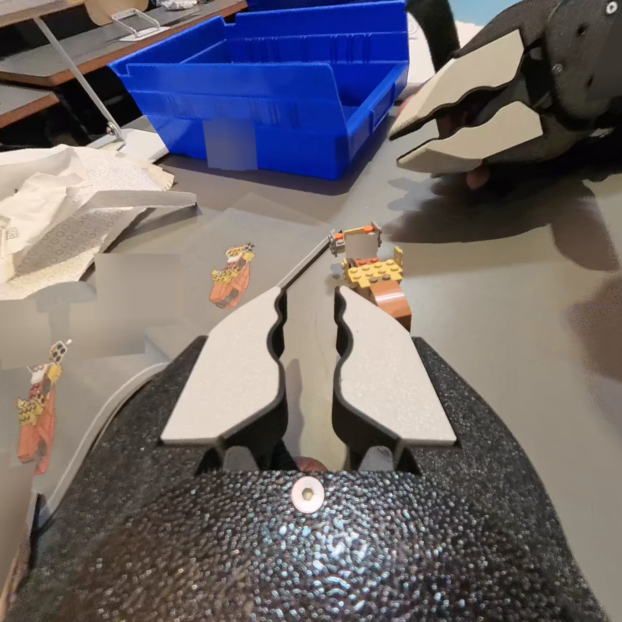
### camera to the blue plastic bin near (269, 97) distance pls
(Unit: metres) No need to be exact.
Around 0.25 metres.

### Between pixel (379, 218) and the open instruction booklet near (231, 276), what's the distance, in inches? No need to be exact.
Around 6 inches.

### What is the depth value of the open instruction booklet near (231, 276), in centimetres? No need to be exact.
Around 23 centimetres.

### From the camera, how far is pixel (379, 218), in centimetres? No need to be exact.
Around 26 centimetres.

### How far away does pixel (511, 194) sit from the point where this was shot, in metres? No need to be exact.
Around 0.25 metres.

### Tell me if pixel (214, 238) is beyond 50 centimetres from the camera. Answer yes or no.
No.

